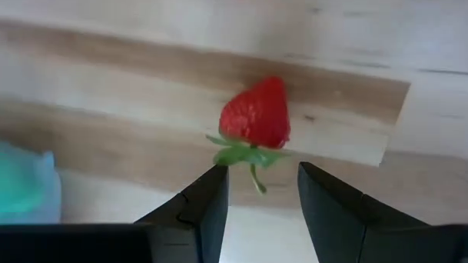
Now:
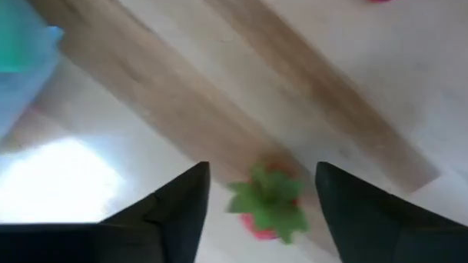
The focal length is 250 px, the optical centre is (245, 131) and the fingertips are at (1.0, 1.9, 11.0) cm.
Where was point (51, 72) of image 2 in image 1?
[61, 187]
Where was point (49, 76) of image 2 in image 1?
[63, 192]
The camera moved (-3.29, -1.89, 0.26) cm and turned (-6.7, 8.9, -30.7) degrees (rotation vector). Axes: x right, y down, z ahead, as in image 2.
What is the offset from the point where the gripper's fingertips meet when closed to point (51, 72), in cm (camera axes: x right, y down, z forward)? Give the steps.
Same point in image 1: (61, 187)
Lens distortion: small
Corrected for the turn = (61, 187) rotated by (6.7, -8.9, 30.7) degrees = (-2, 37)
Shift in x = -2 − 51 = -53 px
Pixels from centre = -2 − 245 = -247 px
Depth = (focal length × move right − pixels from centre × move ahead) / shift = (250 × (-3.29) − (-247) × 0.26) / (-53) = (-822.5 − (-64.22)) / (-53) = -758.28 / (-53) = 14.3 cm
Right of the camera ≈ -11.3 cm
Down from the camera ≈ -3.4 cm
From the fingertips = (right, down, depth) − fingertips = (-11.3, -3.4, 14.3) − (1.0, 1.9, 11.0) = (-12.3, -5.3, 3.3) cm
Would the fingertips close on that exact spot? no
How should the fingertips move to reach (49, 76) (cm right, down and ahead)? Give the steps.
Same point in image 1: (63, 192)
Lens distortion: small
Corrected for the turn = (63, 192) rotated by (6.7, -8.9, 30.7) degrees = (-2, 43)
Shift in x = -2 − 49 = -51 px
Pixels from centre = -2 − 245 = -247 px
Depth = (focal length × move right − pixels from centre × move ahead) / shift = (250 × (-3.29) − (-247) × 0.26) / (-51) = (-822.5 − (-64.22)) / (-51) = -758.28 / (-51) = 14.9 cm
Right of the camera ≈ -11.9 cm
Down from the camera ≈ -3.3 cm
From the fingertips = (right, down, depth) − fingertips = (-11.9, -3.3, 14.9) − (1.0, 1.9, 11.0) = (-12.9, -5.2, 3.9) cm
Would the fingertips close on that exact spot? no
